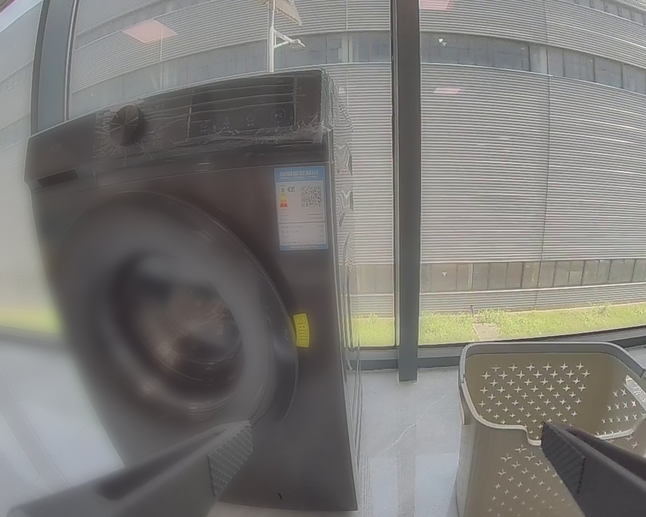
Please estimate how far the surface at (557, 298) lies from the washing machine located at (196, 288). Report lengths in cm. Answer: Roughly 118.1 cm
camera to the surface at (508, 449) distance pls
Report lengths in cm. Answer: Roughly 36.1 cm
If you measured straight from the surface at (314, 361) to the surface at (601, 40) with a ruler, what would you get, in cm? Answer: Roughly 137.7 cm
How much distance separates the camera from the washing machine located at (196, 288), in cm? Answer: Roughly 52.9 cm
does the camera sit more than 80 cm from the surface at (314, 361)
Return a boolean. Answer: False
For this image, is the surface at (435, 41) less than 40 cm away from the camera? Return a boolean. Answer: False
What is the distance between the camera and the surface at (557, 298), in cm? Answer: Roughly 96.0 cm
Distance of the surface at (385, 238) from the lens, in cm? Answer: Roughly 101.9 cm
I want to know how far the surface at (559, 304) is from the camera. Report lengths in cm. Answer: Roughly 96.3 cm
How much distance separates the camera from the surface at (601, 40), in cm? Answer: Roughly 68.9 cm
